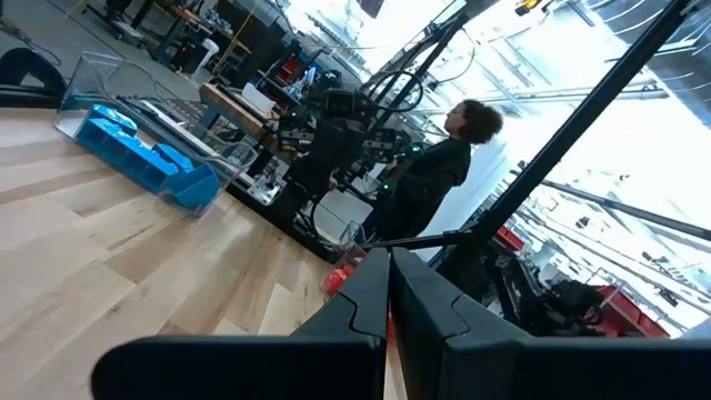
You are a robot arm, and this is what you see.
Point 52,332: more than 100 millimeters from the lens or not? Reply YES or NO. YES
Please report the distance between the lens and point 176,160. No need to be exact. About 576 millimeters.
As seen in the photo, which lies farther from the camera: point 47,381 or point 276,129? I'd go with point 276,129.
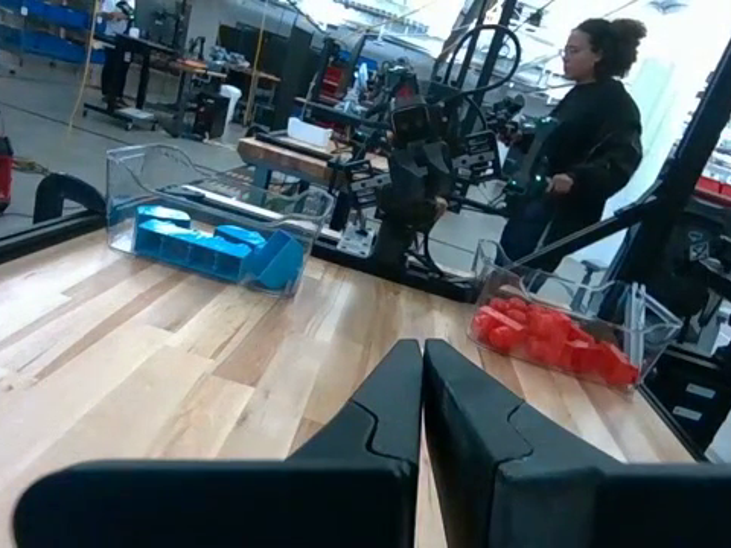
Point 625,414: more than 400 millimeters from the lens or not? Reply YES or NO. YES
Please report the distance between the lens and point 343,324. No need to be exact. About 572 millimeters.
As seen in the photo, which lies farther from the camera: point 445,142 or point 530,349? I'd go with point 445,142.
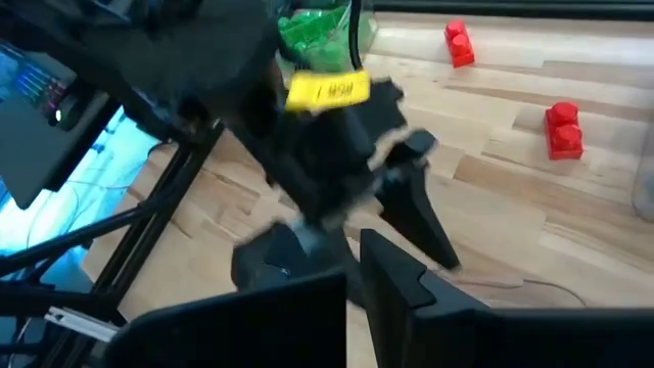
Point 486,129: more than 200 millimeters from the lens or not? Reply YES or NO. YES
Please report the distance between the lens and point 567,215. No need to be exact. About 375 millimeters.
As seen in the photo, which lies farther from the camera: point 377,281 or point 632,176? I'd go with point 632,176.
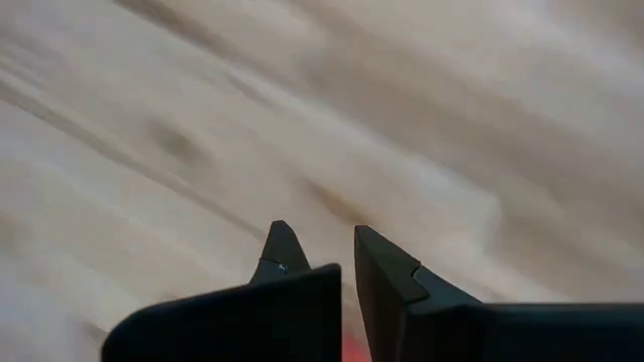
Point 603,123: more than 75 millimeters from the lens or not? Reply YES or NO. YES
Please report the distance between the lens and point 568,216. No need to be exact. About 185 millimeters.
